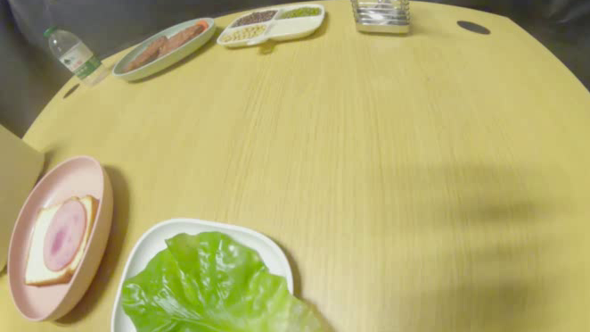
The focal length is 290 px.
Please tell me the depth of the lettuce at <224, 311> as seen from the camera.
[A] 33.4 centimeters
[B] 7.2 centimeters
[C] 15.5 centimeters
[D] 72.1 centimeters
[C] 15.5 centimeters
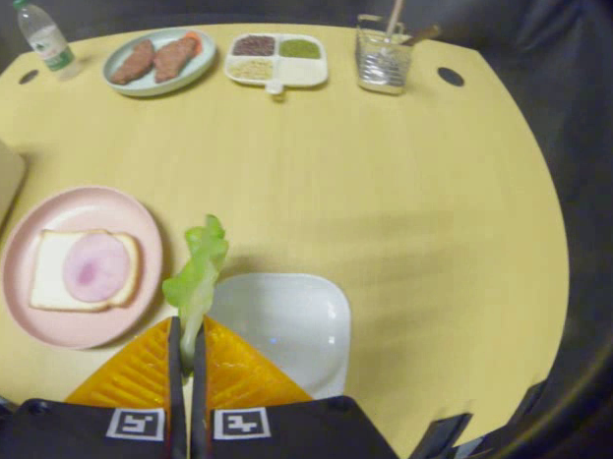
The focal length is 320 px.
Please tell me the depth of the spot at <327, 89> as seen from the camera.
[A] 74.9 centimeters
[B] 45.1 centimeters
[B] 45.1 centimeters
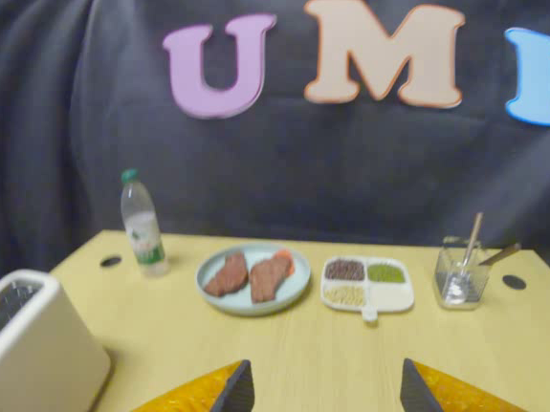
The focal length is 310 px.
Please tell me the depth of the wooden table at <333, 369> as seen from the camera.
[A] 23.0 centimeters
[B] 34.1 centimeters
[B] 34.1 centimeters
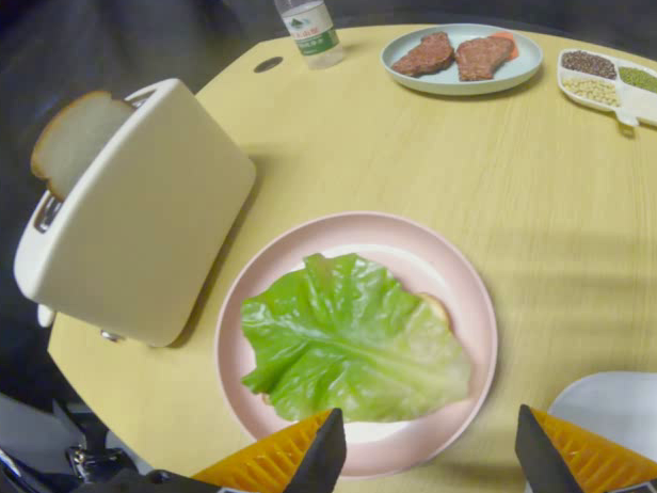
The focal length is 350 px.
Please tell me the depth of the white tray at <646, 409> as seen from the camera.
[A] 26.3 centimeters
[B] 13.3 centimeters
[B] 13.3 centimeters
